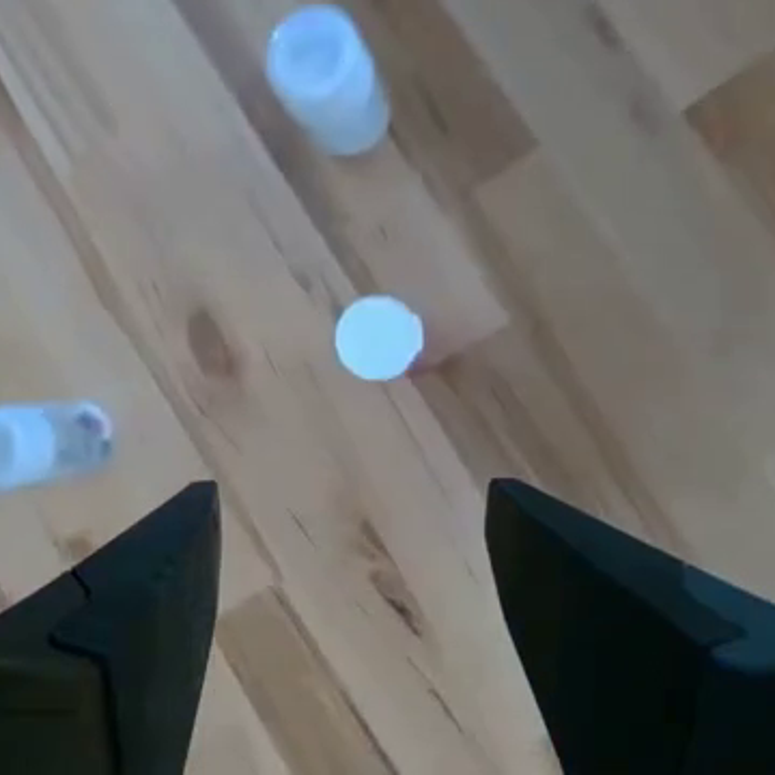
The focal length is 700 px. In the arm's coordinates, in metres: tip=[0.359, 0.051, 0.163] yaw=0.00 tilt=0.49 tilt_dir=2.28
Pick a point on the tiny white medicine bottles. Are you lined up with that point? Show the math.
Tiny white medicine bottles: at (317, 78)
Where the gripper would land: (471, 438)
Gap right in the image ≈ -0.042 m
Gap up in the image ≈ 0.118 m
Image right, in the arm's axes = (cos(yaw), sin(yaw)) = (cos(0.00), sin(0.00)) = (1.000, 0.000)
Image up, in the arm's axes = (-sin(yaw), cos(yaw)) = (0.000, 1.000)
Move = gap right * image right + gap up * image up = -0.042 * (1.000, 0.000) + 0.118 * (0.000, 1.000) = (-0.042, 0.118) m
Target = tip + move = (0.359, 0.051) + (-0.042, 0.118) = (0.317, 0.169) m
Distance to move = sqrt((-0.042)^2 + 0.118^2) = 0.125 m
Lined up (within 0.02 m)? 0.125 >= 0.02, so no
